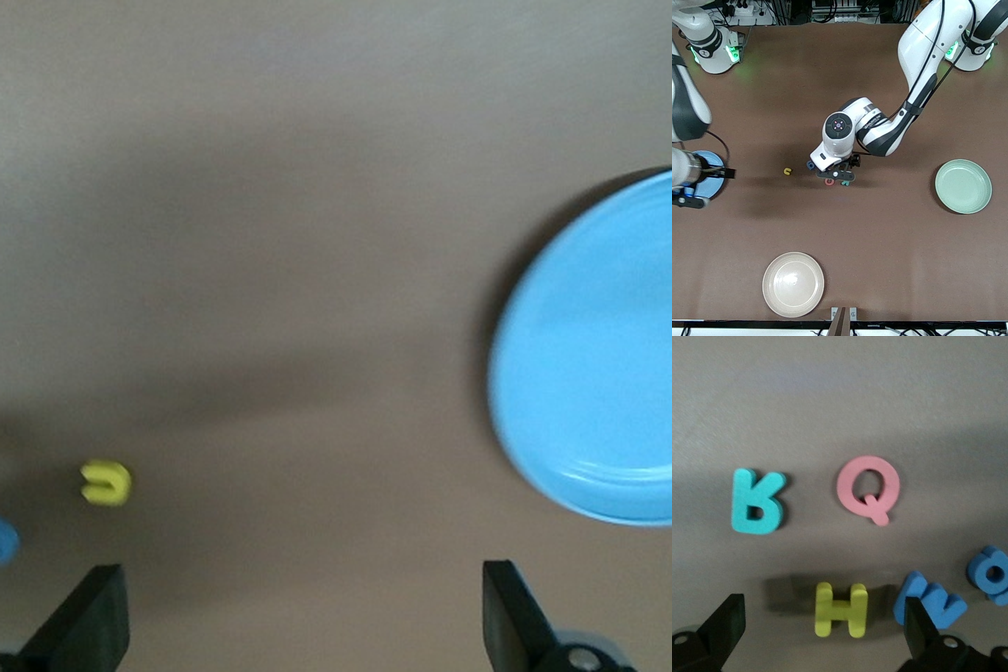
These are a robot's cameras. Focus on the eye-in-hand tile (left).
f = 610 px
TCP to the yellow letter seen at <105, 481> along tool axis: 7 in
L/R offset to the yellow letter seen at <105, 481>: left 5 in
